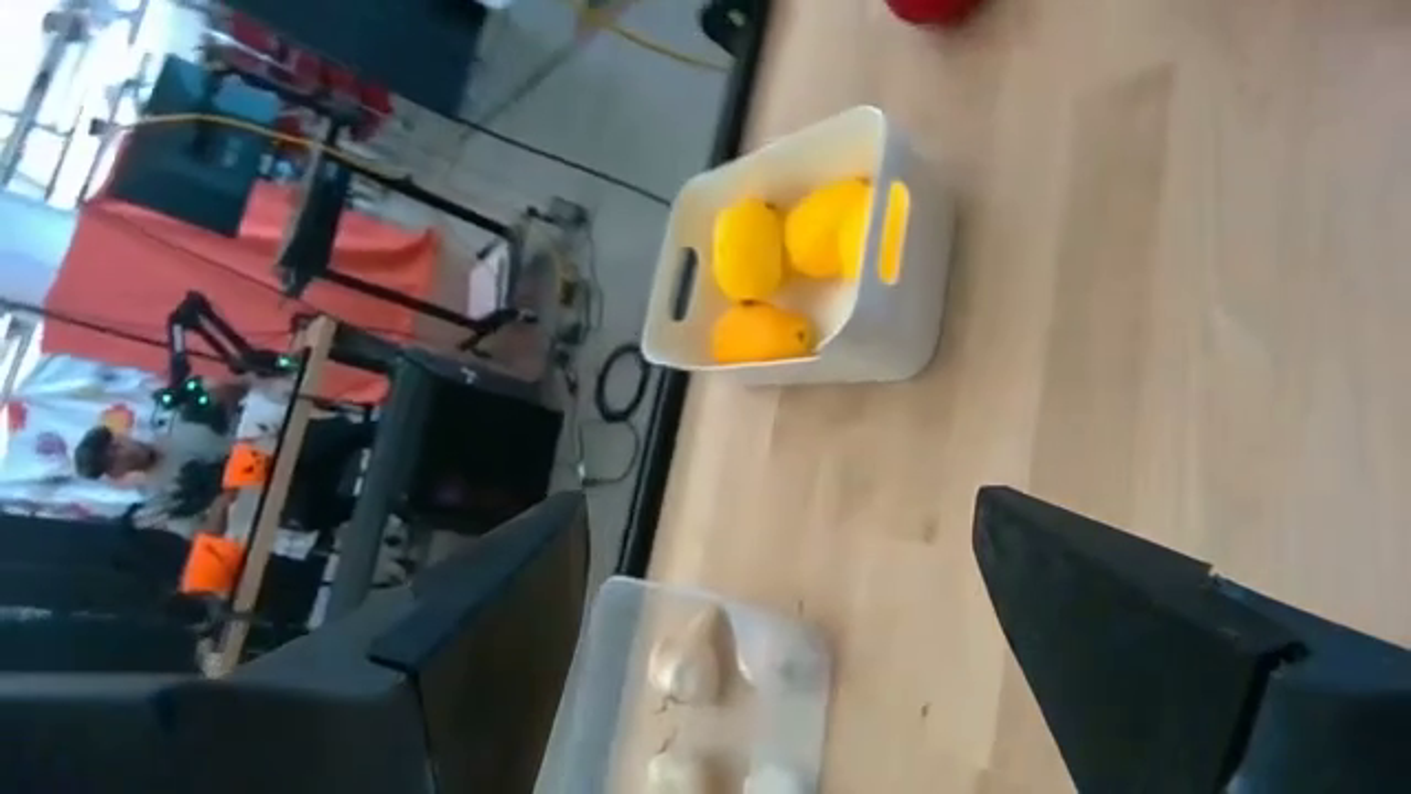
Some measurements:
**Measured side to side, is the yellow fruit at <746, 245> larger than 7.4 centimeters? (yes/no)**
No

**What distance is the white basket at <878, 318> from the camera at? Roughly is fine.**
37 centimeters

**Depth to the yellow fruit at <746, 245>, please. Roughly is fine.**
46 centimeters

**The yellow fruit at <746, 245> — real length? Roughly is fine.**
6 centimeters

